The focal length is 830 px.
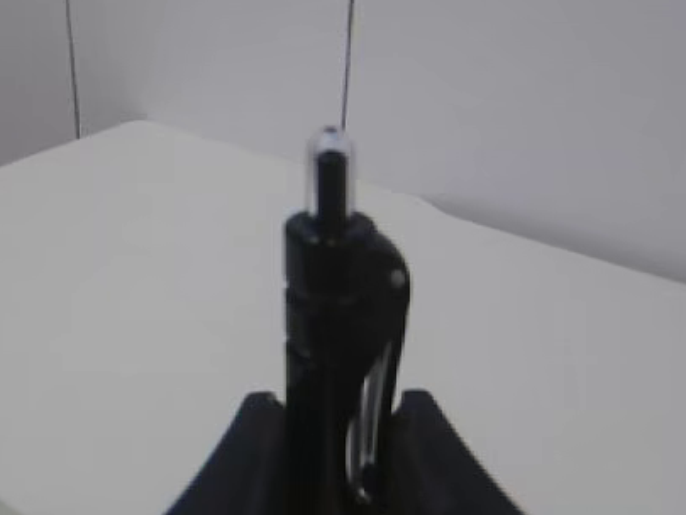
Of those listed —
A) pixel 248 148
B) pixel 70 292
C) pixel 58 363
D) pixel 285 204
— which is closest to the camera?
pixel 58 363

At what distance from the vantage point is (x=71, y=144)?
97.7 cm

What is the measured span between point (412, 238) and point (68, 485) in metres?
0.426

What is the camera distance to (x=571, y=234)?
0.834 m

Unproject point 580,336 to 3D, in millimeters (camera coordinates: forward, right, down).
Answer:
(687, 195, 65)

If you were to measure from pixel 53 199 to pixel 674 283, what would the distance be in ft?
2.008

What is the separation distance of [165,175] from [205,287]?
0.249 meters

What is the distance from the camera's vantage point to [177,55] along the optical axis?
992mm

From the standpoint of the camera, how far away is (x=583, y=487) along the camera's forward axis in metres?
0.530

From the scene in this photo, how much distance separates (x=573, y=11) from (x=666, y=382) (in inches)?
13.16

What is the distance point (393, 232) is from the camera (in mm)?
830

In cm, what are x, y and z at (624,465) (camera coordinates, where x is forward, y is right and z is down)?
(55.0, 18.4, 13.6)

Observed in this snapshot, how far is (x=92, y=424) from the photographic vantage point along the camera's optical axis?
548 mm

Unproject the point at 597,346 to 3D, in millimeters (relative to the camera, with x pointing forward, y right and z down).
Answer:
(673, 204, 71)

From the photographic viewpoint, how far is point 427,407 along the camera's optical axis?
0.111m

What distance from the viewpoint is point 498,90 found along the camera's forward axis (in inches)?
31.80

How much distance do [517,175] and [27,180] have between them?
1.678 ft

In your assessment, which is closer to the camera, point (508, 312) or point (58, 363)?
point (58, 363)

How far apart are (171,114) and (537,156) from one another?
468mm

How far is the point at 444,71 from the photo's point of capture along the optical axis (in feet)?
2.716

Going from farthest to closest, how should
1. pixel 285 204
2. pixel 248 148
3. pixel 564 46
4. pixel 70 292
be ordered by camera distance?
1. pixel 248 148
2. pixel 285 204
3. pixel 564 46
4. pixel 70 292

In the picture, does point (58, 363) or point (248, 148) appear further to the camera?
point (248, 148)
